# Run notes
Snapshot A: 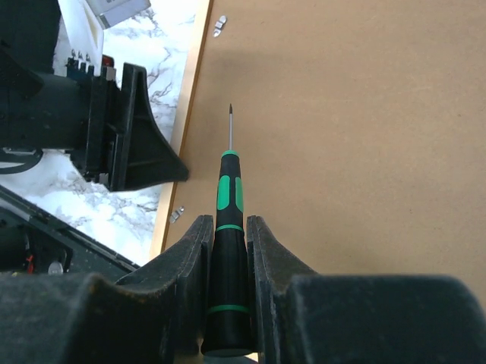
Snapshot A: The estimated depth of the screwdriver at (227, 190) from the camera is 14 cm.
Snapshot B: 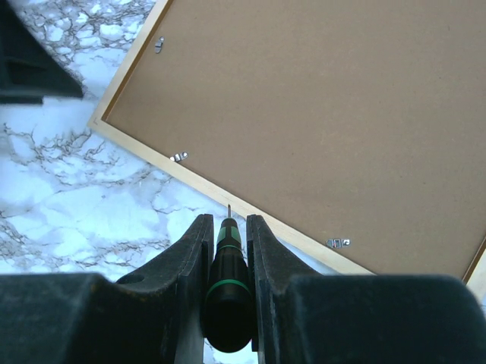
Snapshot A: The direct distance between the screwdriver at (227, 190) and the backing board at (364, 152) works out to 15 cm.
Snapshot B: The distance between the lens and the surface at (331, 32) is 31 cm.
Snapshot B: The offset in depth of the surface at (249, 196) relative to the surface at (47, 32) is -11 cm.
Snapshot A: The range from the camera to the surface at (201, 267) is 10 cm.
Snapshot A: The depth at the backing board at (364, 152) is 25 cm.
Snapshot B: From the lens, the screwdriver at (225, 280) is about 9 cm away.
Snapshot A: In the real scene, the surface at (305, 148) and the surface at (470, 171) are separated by 12 cm, point to point.
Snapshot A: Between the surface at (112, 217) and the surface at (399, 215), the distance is 32 cm.
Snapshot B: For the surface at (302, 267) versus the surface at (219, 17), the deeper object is the surface at (219, 17).
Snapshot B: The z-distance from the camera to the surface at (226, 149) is 32 cm.
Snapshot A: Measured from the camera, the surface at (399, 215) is 23 cm away.
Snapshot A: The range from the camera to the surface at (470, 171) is 21 cm.
